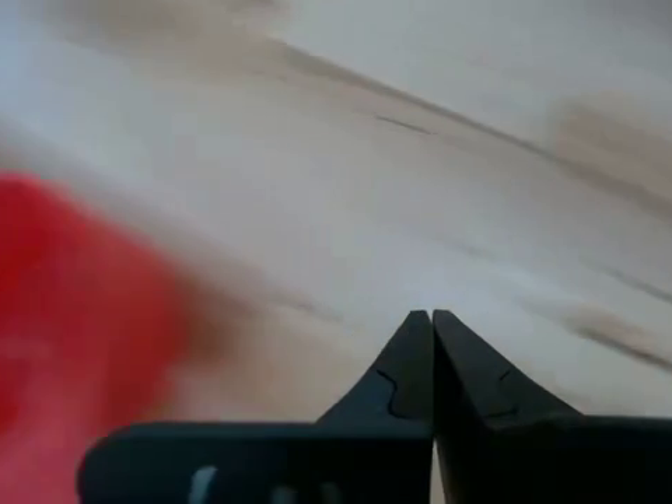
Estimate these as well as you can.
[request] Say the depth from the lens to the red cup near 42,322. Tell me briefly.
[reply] Roughly 196 mm.
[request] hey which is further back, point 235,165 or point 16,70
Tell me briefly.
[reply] Point 16,70.
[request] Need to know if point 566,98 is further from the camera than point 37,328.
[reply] nope
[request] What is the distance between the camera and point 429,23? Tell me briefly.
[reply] That's 182 mm.
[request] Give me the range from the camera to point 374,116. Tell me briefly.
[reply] Estimated at 177 mm.
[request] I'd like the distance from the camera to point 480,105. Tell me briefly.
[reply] 165 mm, roughly.
